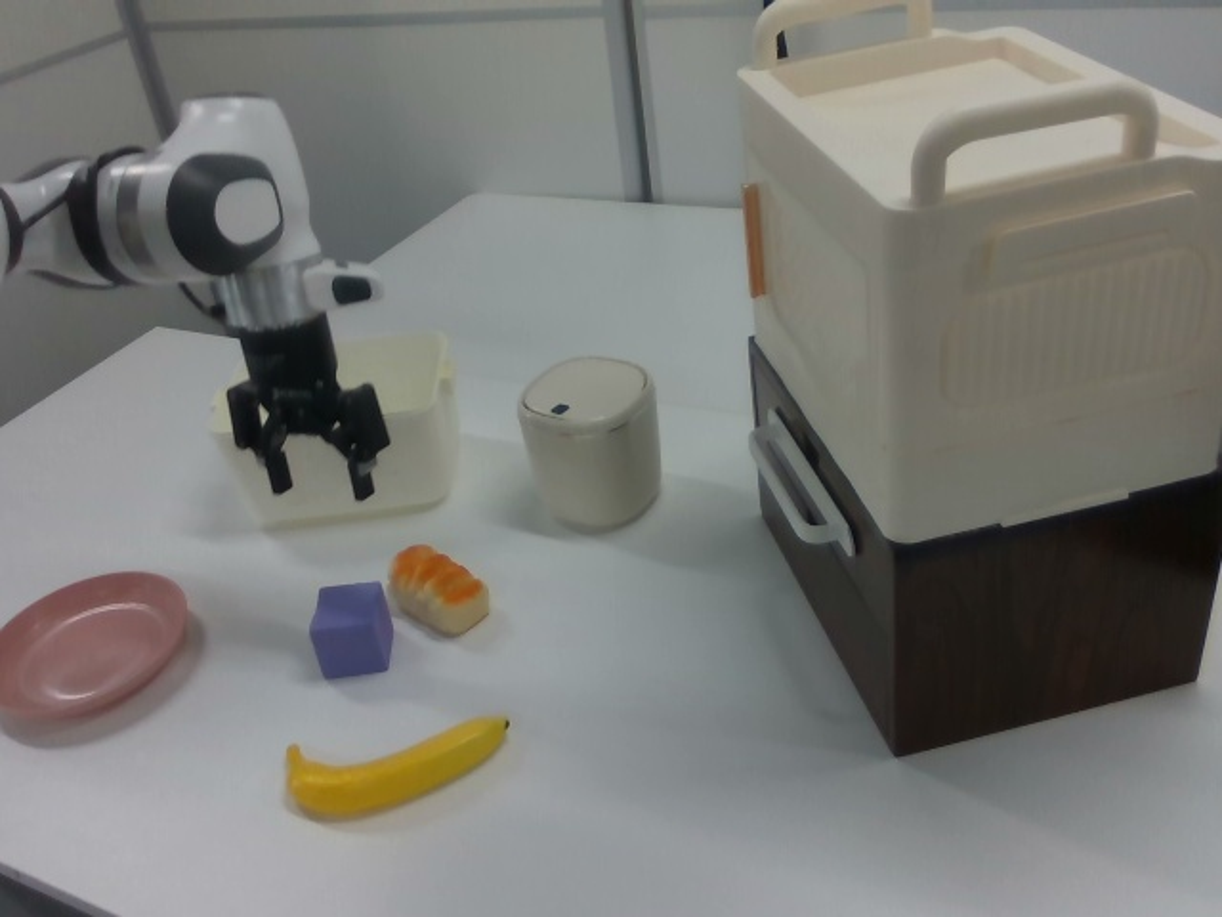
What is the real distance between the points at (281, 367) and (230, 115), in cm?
20.3
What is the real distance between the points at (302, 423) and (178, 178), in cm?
25.3
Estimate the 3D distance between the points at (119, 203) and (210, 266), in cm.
7.5
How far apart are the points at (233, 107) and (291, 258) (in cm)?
12.2
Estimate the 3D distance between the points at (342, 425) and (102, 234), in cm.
26.0
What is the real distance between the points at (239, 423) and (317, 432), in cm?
9.0
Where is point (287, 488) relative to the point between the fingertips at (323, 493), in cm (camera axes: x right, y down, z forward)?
-3.8, -0.5, 2.0
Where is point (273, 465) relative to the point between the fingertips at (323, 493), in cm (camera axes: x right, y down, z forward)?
-4.6, -2.6, 0.2
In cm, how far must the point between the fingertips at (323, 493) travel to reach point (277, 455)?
5.6
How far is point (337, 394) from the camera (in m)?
0.99
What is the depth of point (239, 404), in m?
1.03
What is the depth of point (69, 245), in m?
0.85
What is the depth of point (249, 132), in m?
0.89
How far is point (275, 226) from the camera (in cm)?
89.1
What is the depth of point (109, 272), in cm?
86.6
